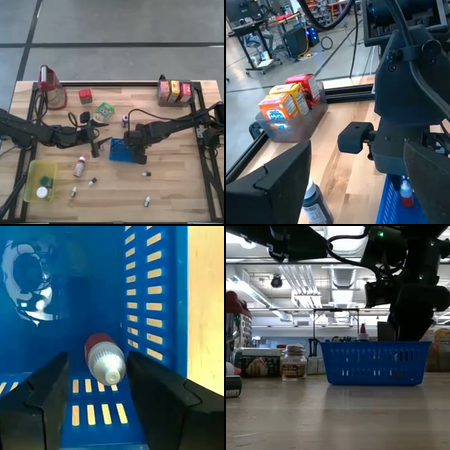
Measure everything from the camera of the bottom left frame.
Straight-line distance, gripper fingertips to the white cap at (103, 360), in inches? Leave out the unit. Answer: 0.6
